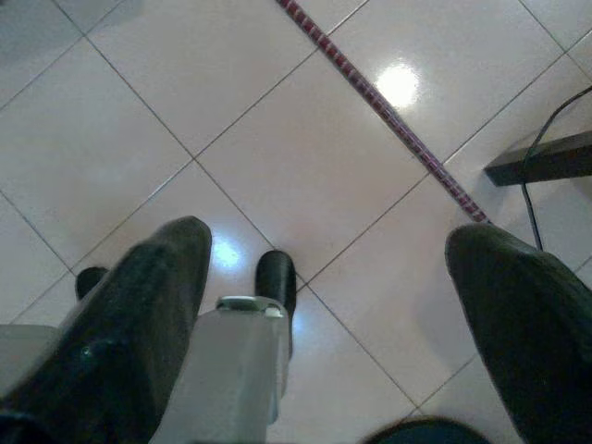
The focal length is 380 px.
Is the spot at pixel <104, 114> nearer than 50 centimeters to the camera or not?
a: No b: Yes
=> a
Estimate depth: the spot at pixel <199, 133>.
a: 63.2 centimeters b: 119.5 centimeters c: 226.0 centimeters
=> a
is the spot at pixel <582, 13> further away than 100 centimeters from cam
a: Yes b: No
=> b
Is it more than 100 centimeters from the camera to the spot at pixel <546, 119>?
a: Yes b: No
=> b
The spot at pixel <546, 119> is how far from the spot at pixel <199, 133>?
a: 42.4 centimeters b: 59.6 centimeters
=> b
